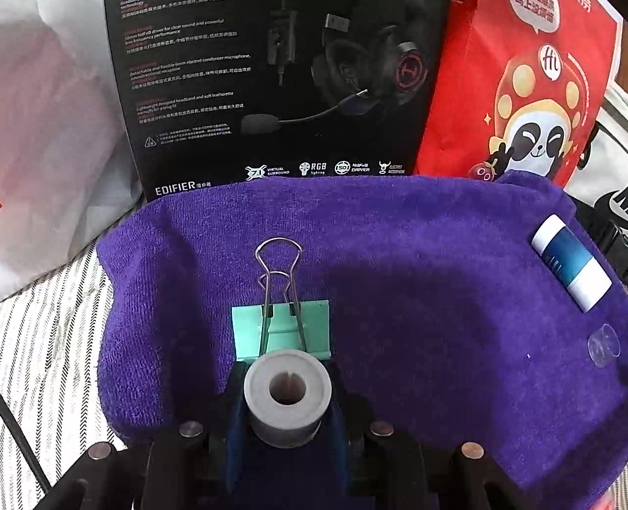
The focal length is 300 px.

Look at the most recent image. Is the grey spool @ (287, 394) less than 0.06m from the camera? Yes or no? no
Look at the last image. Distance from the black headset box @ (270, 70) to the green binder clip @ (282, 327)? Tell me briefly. Somewhere around 0.144m.
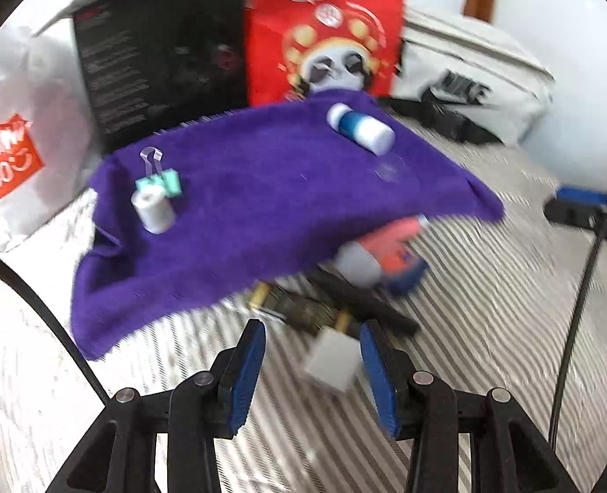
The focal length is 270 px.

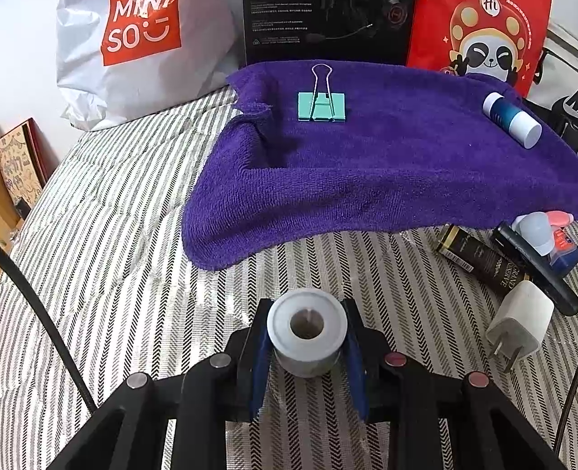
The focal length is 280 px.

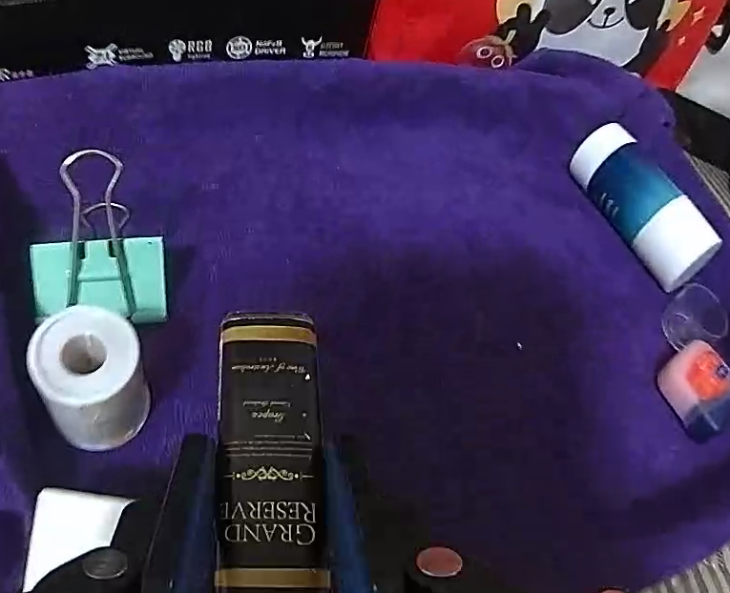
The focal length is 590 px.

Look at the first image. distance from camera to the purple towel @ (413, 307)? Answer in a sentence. Its depth is about 0.153m.
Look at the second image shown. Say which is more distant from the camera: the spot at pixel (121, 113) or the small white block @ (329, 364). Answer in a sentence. The spot at pixel (121, 113) is the farther one.
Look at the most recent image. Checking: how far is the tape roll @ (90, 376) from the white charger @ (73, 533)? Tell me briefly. Roughly 0.039m.
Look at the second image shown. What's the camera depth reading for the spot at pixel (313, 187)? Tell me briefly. Estimated at 0.246m.
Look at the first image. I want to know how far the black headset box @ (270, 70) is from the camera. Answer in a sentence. It's roughly 0.154m from the lens.
